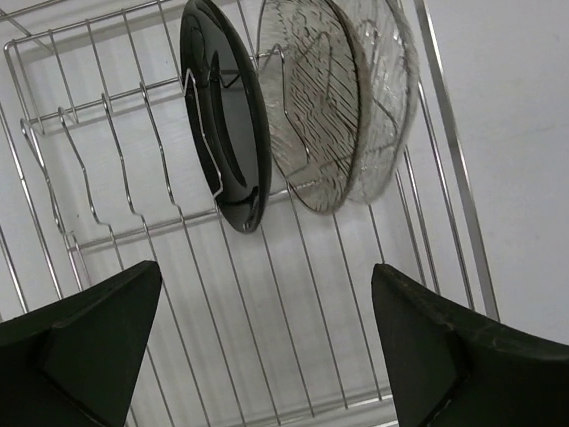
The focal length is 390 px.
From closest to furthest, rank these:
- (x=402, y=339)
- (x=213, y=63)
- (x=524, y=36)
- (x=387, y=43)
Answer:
1. (x=402, y=339)
2. (x=387, y=43)
3. (x=213, y=63)
4. (x=524, y=36)

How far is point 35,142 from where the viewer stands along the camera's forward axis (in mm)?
337

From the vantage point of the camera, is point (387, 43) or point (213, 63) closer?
point (387, 43)

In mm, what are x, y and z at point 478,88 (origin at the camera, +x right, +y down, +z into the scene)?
(165, -106, 338)

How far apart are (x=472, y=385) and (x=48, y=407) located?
0.084 meters

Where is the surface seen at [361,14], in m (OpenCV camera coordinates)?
(0.038, -0.099, 0.199)

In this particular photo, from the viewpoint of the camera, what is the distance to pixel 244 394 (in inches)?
13.85

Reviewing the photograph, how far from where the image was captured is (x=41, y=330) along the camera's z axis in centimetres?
8.0

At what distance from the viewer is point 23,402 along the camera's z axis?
0.231 ft

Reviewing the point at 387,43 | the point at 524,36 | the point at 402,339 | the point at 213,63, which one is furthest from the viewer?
the point at 524,36

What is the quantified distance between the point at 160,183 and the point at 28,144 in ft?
0.391

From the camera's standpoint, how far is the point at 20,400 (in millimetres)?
70

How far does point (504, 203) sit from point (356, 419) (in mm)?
235

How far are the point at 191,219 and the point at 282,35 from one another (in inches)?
6.62

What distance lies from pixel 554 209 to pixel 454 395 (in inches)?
13.28

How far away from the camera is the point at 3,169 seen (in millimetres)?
339

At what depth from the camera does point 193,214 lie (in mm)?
341

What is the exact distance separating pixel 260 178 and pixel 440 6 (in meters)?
0.241

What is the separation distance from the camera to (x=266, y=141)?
8.25 inches

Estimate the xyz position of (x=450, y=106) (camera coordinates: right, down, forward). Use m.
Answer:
(0.141, -0.091, 0.339)

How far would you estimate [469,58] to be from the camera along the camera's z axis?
1.104 feet

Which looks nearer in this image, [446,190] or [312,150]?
[312,150]

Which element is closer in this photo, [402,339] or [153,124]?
[402,339]
